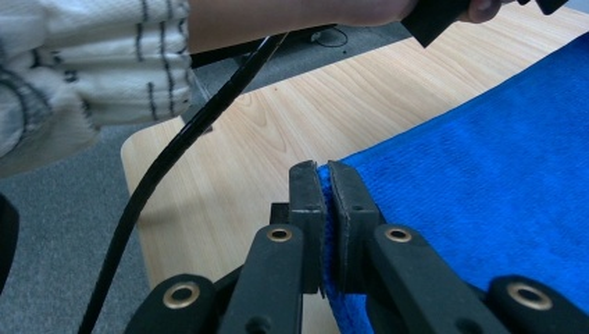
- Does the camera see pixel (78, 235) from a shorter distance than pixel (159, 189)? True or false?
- false
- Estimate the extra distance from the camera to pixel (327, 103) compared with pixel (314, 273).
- 22.8 centimetres
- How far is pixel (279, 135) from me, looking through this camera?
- 27.7 centimetres
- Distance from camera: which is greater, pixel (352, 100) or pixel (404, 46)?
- pixel (404, 46)
